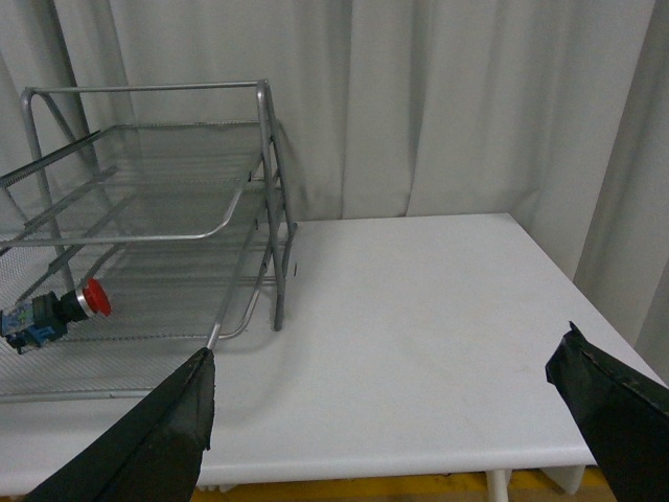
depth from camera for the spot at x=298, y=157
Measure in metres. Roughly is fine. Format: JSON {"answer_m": 0.68}
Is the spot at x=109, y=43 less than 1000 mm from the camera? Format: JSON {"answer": true}
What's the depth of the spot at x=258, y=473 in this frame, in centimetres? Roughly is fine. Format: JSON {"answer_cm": 36}
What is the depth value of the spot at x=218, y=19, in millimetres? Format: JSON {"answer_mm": 565}
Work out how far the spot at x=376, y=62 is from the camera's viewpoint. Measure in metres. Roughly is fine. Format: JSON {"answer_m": 0.60}
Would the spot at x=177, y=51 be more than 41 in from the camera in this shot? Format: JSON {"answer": false}
